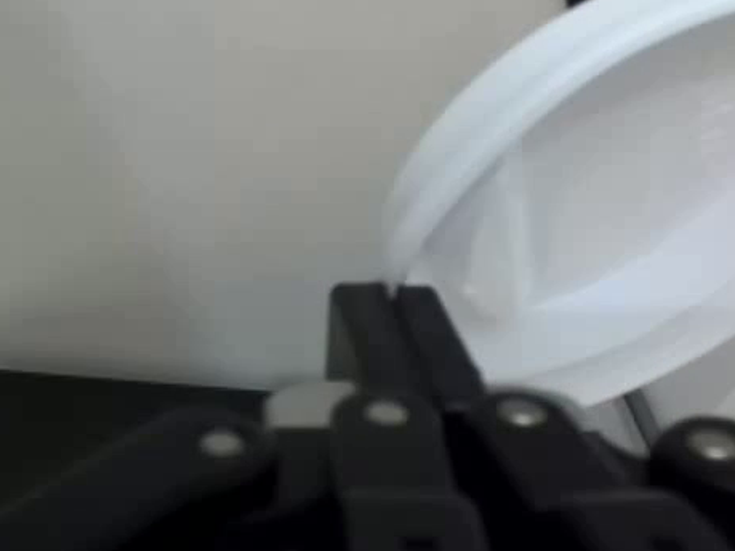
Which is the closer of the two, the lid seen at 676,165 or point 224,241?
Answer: the lid seen at 676,165
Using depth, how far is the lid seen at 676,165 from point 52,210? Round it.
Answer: about 35 cm
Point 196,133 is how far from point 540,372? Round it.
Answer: about 30 cm
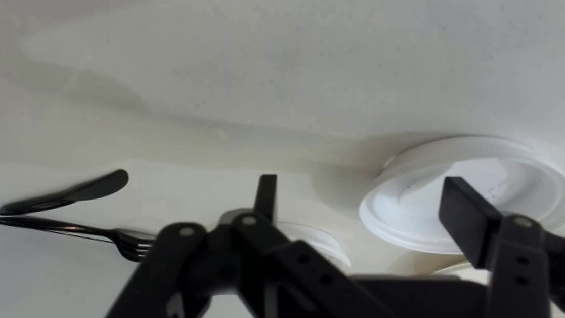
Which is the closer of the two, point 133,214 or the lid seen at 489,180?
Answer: the lid seen at 489,180
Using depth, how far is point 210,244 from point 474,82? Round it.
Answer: about 11 cm
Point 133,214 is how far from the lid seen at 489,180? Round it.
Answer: about 23 cm
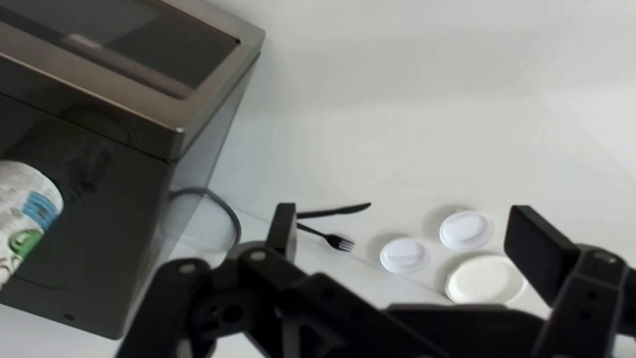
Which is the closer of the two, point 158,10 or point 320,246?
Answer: point 158,10
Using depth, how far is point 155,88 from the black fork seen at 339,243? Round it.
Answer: about 48 cm
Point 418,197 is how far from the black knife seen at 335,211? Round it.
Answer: about 15 cm
